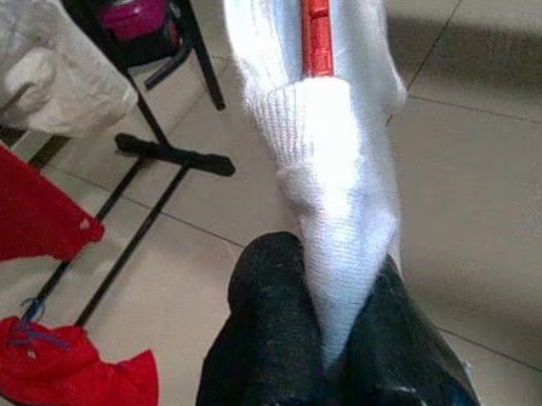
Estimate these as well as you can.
**What's the 3D distance the surface at (x=32, y=330) to the surface at (x=135, y=194), in centimetres?**
38.0 centimetres

**Report the depth value at the fallen red cloth at (x=40, y=372). (Unit: centimetres)**
90.5 centimetres

**The surface at (x=135, y=194) is how far from the camera, in centimetres?**
118.6 centimetres

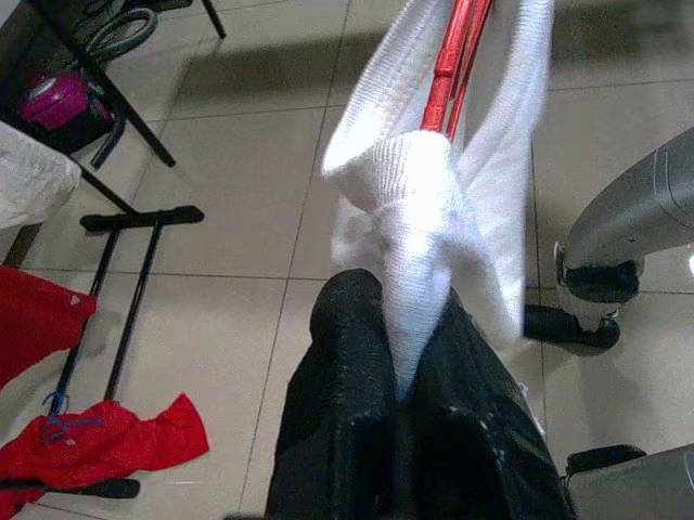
**What's the 3D distance the surface at (x=596, y=272) to the white garment at (x=418, y=217), in centimetres?**
57.4 centimetres

**Report the depth value at the surface at (x=596, y=272). (Unit: centimetres)**
55.2 centimetres

**The surface at (x=85, y=387) is how far from the camera, in centimetres?**
98.3 centimetres

